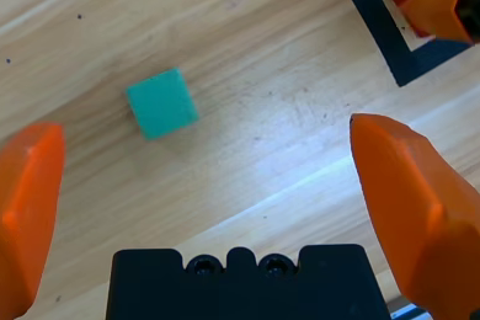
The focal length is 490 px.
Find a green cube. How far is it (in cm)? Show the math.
Position in the image: (161, 102)
Edges: (151, 78), (173, 130)
Size in pixels = √((173 - 151)² + (130 - 78)²) = 56 px
Actual size ≈ 3.9 cm
Distance from the camera = focal length × actual size / size in pixels = 490 × 3.9 / 56 = 34.1 cm
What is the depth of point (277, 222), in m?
0.375
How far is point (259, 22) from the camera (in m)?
0.373
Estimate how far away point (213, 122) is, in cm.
37.6
